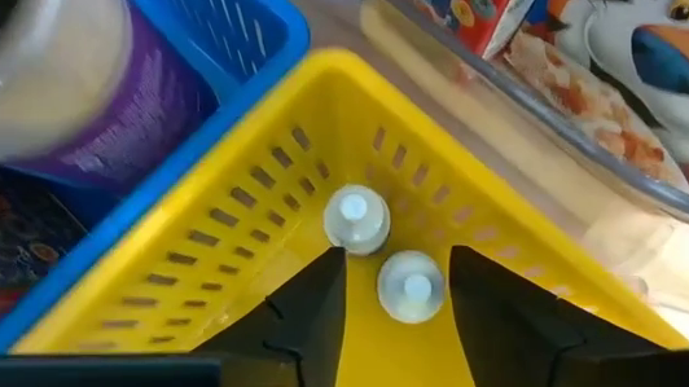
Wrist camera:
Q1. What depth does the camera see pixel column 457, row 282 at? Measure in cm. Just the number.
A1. 9.7

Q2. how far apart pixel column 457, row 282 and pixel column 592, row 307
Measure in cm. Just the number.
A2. 2.9

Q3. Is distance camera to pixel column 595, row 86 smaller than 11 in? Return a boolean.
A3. True

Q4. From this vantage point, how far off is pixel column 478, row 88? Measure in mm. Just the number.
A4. 148

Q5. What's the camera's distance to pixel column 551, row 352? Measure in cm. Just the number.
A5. 5.9

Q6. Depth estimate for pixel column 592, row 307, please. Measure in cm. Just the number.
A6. 8.7

